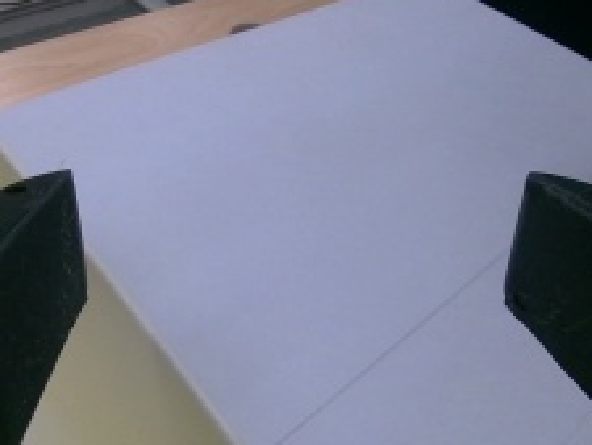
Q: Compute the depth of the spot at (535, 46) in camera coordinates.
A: roughly 60.5 cm
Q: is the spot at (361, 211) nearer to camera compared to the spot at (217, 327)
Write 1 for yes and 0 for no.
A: 0
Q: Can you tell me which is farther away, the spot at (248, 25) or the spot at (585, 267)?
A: the spot at (248, 25)
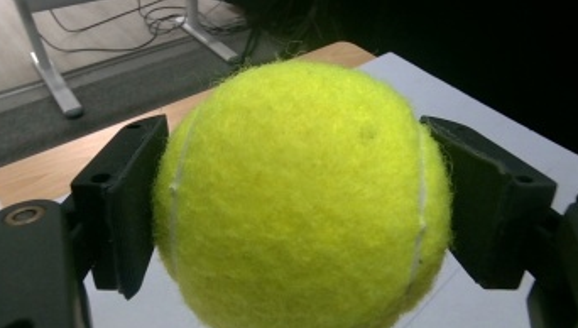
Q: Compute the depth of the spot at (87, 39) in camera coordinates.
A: roughly 187.8 cm
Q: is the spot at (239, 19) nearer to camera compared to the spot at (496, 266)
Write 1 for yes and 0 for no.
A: 0
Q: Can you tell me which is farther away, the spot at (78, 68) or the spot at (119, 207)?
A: the spot at (78, 68)
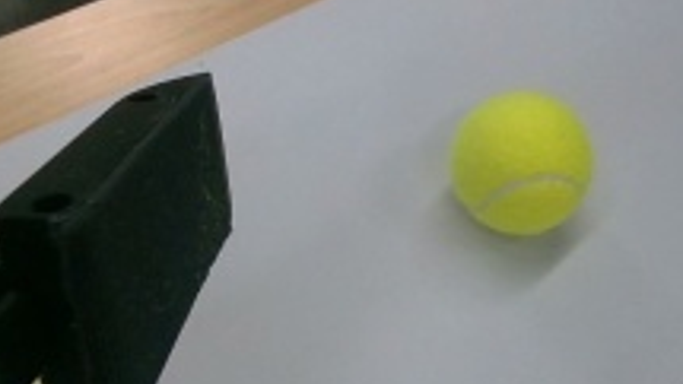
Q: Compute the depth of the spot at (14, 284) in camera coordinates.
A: roughly 7.6 cm
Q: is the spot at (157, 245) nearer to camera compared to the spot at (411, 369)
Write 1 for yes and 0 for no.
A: 1
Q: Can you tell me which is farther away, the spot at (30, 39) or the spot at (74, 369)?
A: the spot at (30, 39)
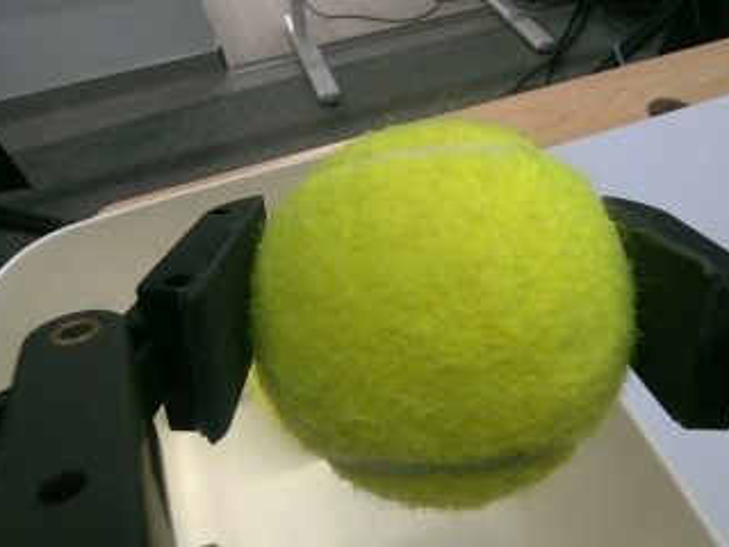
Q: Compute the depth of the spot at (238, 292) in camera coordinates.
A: roughly 9.3 cm
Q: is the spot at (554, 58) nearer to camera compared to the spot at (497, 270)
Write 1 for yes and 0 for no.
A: 0
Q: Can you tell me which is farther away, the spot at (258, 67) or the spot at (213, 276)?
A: the spot at (258, 67)
